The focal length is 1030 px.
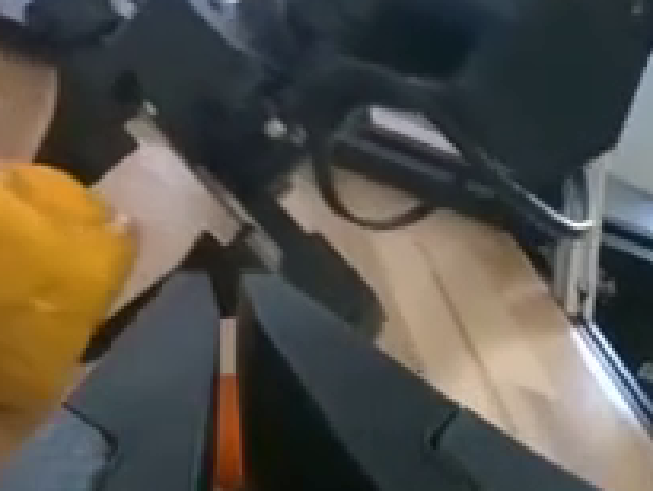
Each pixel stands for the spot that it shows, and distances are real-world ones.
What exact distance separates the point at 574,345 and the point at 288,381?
0.601 meters

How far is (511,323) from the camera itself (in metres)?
0.650

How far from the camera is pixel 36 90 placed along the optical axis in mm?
623

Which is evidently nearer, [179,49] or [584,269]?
[179,49]

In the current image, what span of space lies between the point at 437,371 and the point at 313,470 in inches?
18.82

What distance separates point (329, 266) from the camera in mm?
353

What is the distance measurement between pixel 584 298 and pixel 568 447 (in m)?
0.194

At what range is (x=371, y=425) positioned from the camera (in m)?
0.074

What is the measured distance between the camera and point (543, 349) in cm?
64.1

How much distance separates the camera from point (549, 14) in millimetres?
316

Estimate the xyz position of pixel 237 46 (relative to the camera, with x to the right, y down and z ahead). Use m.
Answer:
(-0.030, -0.067, 0.345)

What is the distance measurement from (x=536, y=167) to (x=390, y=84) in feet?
0.175

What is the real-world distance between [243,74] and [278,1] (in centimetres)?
3.9

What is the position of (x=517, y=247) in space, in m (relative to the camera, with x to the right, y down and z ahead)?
(0.133, -0.001, 0.782)

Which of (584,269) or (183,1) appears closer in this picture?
(183,1)

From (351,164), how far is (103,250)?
415mm

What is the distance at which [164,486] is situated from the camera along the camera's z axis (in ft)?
0.209

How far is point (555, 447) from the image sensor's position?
1.770ft

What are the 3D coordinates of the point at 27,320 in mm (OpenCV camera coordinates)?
(-104, 26, 351)

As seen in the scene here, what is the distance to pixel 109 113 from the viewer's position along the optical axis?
39.1cm
